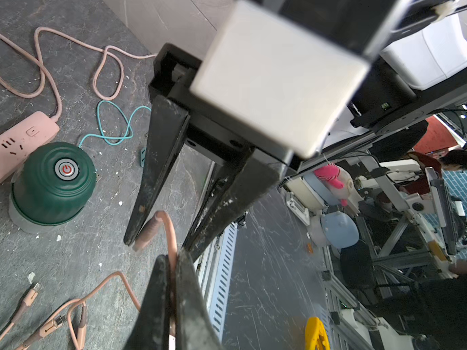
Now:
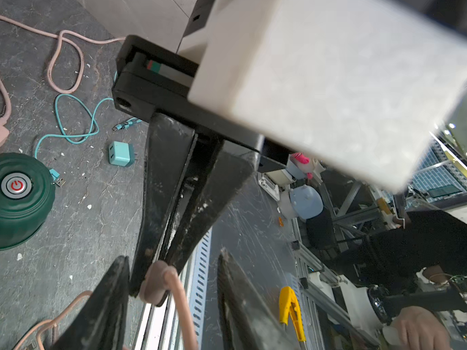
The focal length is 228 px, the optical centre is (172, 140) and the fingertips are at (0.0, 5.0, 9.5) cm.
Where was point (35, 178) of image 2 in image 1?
[81, 165]
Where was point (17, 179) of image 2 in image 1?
[67, 164]
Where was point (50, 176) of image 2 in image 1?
[93, 166]
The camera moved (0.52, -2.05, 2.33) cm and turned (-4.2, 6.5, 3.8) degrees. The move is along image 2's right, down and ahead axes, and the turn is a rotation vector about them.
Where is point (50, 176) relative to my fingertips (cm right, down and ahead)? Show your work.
In image 1: (93, 166)
Lens distortion: small
Without the rotation = (93, 166) rotated by (4.2, -6.5, -3.8) degrees = (65, 156)
Shift in y = 156 - 176 = -20 px
Pixels from centre = 156 - 140 = 16 px
Depth = (focal length × move down - pixels from centre × move ahead) / shift = (228 × (-2.05) - 16 × 2.33) / (-20) = (-467.4 - 37.28) / (-20) = -504.68 / (-20) = 25.2 cm
Right of the camera ≈ -13.6 cm
Down from the camera ≈ 3.7 cm
From the fingertips = (right, down, depth) - fingertips = (-13.6, 3.7, 25.2) - (0.0, 5.0, 9.5) = (-13.6, -1.3, 15.7) cm
Would the fingertips close on that exact spot? no
